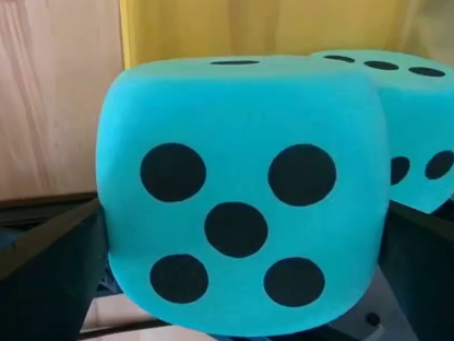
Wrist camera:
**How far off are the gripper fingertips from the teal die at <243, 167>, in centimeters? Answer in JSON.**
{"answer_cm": 2.8}

